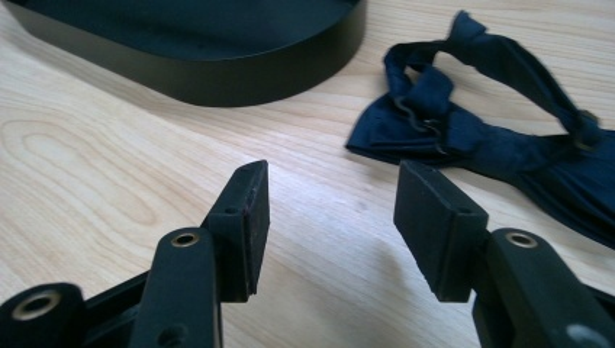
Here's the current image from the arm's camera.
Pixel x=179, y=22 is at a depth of 22 centimetres.
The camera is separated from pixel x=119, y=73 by 19 centimetres.
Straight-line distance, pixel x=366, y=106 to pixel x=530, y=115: 8 centimetres.
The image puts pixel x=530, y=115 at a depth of 15 centimetres.
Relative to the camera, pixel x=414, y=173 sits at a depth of 9 centimetres.
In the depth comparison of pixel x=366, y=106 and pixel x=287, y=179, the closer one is pixel x=287, y=179.
